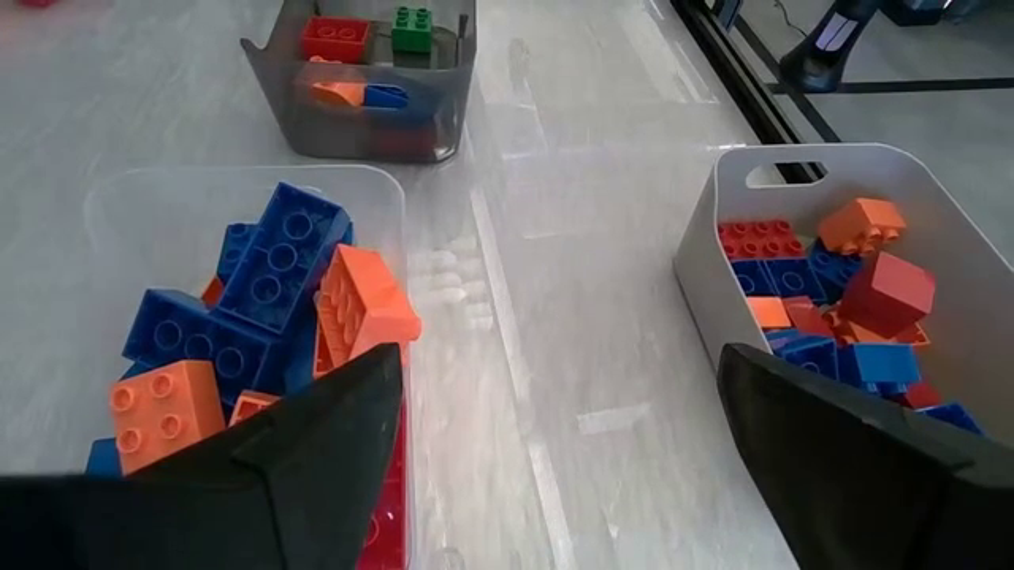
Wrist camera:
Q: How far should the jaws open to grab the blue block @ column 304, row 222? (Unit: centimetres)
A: Approx. 3.5 cm
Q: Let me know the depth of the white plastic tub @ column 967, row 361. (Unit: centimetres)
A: Approx. 28.2 cm
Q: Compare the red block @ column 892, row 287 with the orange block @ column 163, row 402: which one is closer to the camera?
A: The orange block
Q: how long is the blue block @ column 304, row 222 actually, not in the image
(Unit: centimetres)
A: Approx. 6.5 cm
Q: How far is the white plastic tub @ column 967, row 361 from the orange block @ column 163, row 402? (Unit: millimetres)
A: Approx. 396 mm
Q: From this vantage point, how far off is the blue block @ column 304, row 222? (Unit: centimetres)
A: Approx. 24.1 cm
